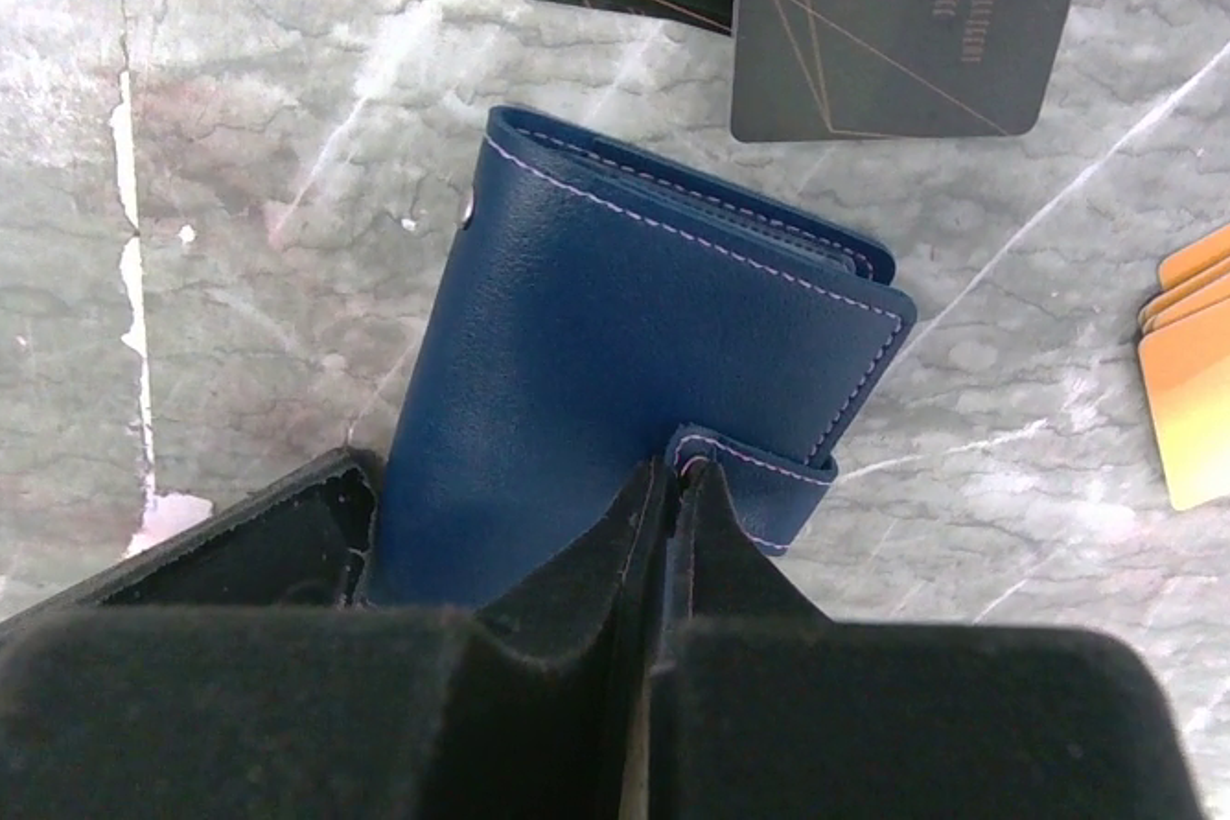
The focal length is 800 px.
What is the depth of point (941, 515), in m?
0.181
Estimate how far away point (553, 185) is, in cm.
12.1
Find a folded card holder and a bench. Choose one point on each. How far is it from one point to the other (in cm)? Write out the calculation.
Folded card holder: pixel (626, 341), depth ≈ 13.3 cm
Bench: pixel (185, 212), depth ≈ 12.2 cm
Offset across the image ≈ 7.0 cm
Depth offset = 13.3 - 12.2 = 1.1 cm
Distance = sqrt(offset across the image^2 + depth offset^2) = sqrt(7.0^2 + 1.1^2) = 7.1 cm
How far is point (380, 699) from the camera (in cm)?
3.1
